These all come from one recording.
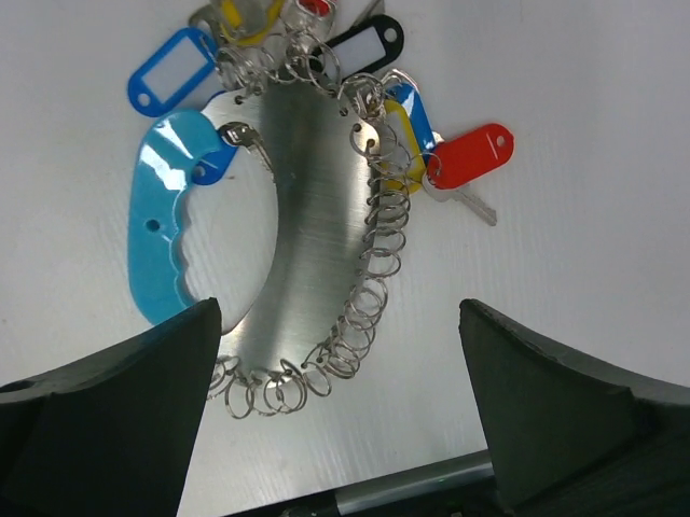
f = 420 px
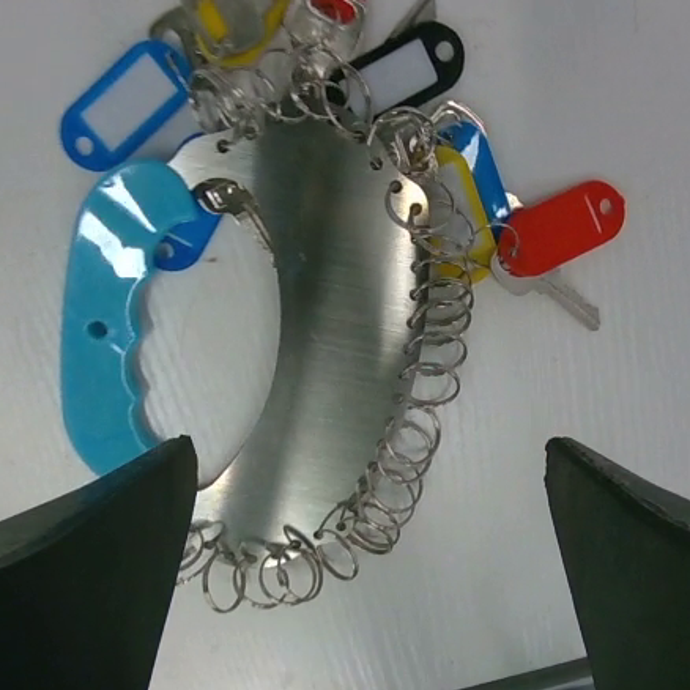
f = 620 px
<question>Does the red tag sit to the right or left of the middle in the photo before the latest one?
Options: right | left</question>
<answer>right</answer>
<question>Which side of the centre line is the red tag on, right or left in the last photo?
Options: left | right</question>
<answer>right</answer>
